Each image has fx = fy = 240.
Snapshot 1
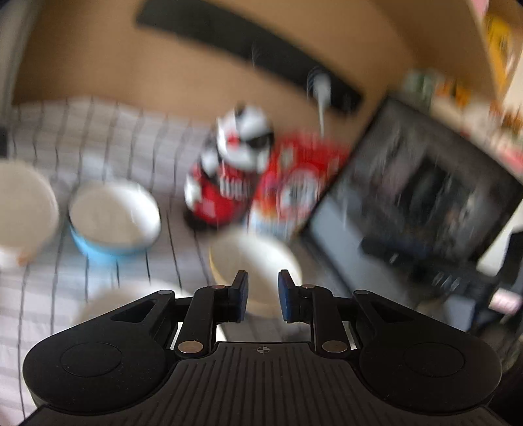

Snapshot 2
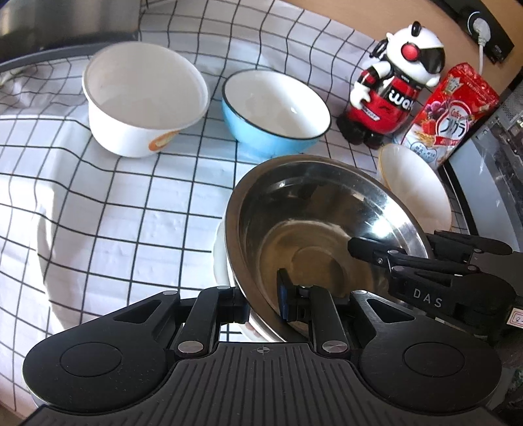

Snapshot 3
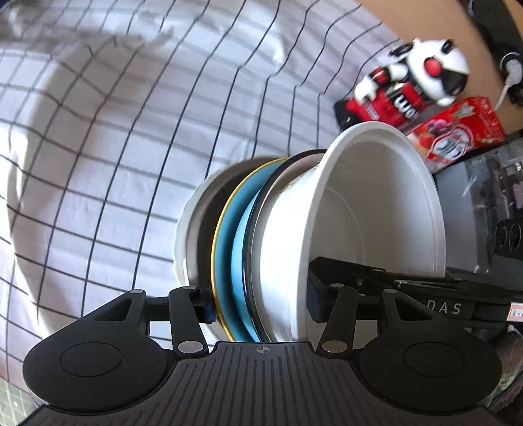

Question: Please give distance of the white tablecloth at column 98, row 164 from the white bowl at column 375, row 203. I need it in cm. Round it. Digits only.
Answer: 26

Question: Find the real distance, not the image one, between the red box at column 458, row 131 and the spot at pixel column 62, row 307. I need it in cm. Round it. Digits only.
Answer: 59

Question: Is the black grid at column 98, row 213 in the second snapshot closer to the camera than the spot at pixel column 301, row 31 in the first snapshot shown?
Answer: yes

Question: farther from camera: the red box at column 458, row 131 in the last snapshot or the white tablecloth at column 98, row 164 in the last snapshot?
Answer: red box

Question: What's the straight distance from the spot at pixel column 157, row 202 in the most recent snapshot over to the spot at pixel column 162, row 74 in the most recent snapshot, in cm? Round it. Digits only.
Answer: 17

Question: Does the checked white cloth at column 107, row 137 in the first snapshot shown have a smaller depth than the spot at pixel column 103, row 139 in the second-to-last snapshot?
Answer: no

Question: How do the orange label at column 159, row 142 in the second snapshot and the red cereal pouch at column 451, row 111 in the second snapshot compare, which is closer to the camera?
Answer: orange label

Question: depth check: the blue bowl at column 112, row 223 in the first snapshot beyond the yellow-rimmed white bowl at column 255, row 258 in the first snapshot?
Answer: no

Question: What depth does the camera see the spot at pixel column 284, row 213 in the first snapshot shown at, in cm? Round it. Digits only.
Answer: 48

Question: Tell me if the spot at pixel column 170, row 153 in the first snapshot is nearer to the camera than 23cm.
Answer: no

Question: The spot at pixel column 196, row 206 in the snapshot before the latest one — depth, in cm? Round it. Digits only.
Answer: 26

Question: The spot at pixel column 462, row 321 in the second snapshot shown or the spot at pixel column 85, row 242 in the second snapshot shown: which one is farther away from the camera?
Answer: spot at pixel column 85, row 242 in the second snapshot shown

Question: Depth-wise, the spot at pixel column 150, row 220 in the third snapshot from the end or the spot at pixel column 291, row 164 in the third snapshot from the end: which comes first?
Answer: spot at pixel column 150, row 220 in the third snapshot from the end

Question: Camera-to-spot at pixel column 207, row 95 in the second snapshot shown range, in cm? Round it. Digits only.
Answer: 25

